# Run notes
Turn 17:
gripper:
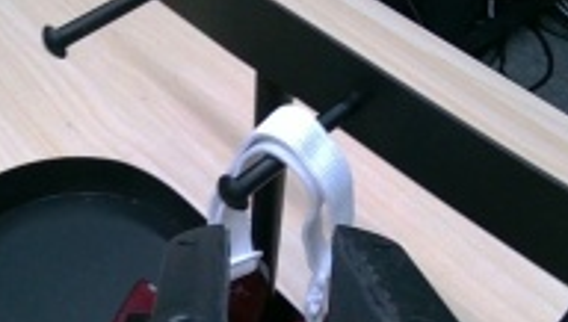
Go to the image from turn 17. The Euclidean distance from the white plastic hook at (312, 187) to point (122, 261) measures 221 millimeters.
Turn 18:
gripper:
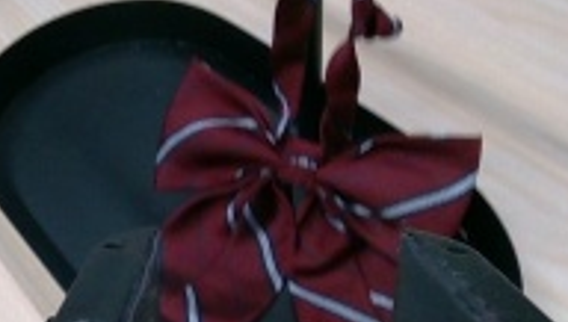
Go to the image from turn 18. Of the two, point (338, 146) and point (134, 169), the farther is point (134, 169).
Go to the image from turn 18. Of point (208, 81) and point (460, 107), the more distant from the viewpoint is point (460, 107).
